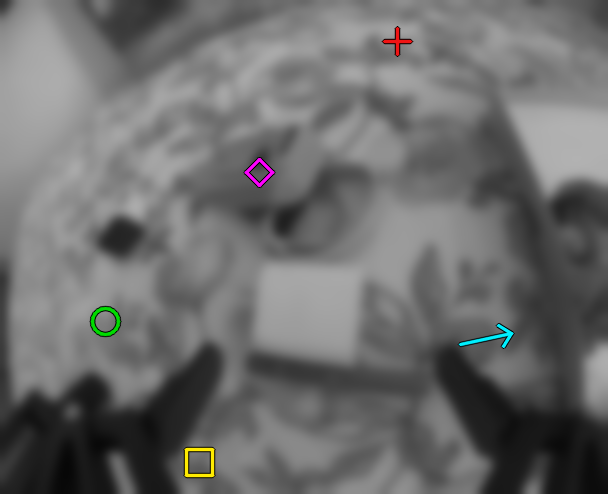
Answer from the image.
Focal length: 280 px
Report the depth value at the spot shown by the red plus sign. around 171 mm
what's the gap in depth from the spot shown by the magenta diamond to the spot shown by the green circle around 57 mm
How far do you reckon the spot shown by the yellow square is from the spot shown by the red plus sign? around 340 mm
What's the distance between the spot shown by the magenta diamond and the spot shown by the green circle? around 181 mm
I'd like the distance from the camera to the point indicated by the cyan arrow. around 98 mm
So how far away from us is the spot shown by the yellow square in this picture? around 123 mm
